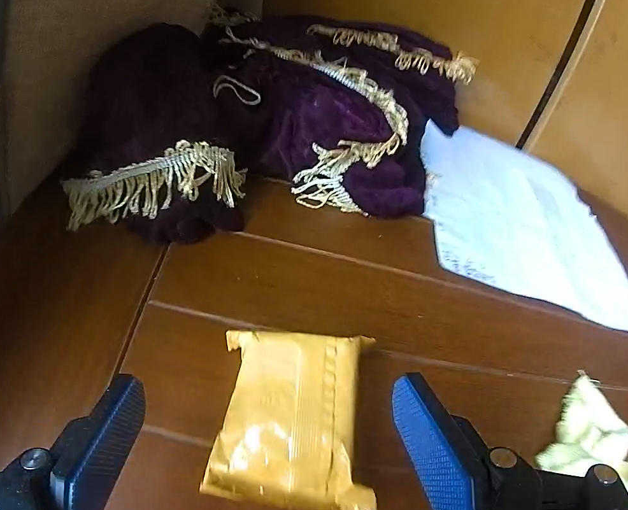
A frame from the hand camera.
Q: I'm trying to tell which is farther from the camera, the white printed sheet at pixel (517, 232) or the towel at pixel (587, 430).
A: The white printed sheet
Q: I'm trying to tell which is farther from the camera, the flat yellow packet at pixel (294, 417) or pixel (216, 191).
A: Pixel (216, 191)
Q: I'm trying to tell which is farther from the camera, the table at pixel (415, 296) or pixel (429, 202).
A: Pixel (429, 202)
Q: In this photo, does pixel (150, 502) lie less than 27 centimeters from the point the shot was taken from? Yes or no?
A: Yes
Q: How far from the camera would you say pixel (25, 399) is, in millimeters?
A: 129 millimeters
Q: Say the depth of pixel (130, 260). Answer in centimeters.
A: 19.7 centimeters
